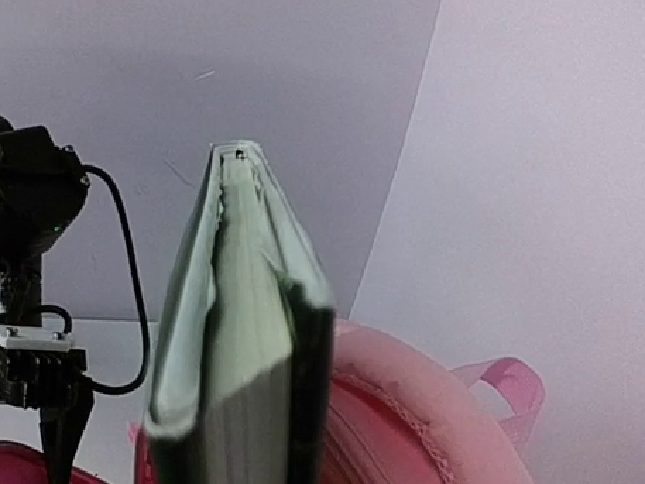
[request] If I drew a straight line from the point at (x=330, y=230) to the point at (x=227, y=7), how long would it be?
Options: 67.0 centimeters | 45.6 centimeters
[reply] 45.6 centimeters
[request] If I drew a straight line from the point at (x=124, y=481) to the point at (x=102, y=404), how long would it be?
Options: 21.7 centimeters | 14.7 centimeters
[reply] 14.7 centimeters
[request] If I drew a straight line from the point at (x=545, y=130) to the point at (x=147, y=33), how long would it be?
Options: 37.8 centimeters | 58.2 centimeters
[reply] 58.2 centimeters
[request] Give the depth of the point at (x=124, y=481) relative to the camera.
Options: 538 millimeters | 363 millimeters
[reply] 538 millimeters
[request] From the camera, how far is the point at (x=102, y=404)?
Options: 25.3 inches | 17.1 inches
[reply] 25.3 inches
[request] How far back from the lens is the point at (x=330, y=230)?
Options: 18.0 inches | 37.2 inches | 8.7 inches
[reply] 37.2 inches
